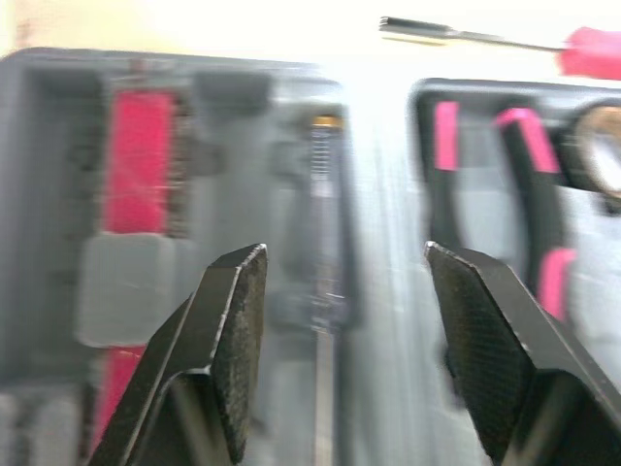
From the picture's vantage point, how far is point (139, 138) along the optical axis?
0.12 m

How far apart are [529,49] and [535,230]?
3.79 inches

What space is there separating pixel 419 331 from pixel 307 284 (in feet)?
0.12

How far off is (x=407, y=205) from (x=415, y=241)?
0.040 feet

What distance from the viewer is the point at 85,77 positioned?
11.8 cm

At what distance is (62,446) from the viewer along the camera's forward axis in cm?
9.8

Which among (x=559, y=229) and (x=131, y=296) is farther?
(x=559, y=229)

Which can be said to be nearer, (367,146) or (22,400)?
(22,400)

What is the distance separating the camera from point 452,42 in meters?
0.17

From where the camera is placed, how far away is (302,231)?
0.12 metres

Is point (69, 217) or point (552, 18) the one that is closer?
point (69, 217)

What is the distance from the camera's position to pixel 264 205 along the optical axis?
5.01 inches

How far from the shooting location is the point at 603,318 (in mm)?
137

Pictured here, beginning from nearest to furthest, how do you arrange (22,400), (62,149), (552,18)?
(22,400), (62,149), (552,18)

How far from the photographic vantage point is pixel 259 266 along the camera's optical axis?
0.11 metres

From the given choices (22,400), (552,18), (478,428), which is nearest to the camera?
(478,428)

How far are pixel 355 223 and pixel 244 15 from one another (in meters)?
0.10

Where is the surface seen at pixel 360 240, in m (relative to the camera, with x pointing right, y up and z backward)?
(0.016, -0.002, -0.122)

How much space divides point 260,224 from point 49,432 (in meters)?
0.08

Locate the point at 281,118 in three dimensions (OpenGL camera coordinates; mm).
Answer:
(-10, 39, -130)

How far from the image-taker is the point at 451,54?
0.545 ft

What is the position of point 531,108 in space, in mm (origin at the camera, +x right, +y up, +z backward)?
(85, 48, -147)

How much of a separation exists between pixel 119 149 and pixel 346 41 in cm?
10.1
